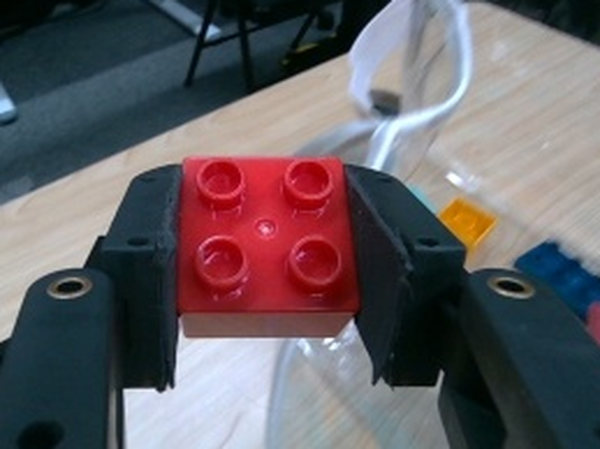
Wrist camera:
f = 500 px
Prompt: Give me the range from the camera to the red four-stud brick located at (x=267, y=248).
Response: 105 millimeters

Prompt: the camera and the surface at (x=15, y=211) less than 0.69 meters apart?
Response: Yep

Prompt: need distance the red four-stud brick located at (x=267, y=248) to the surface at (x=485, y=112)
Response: 428 millimeters

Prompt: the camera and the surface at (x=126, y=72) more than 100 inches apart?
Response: Nope

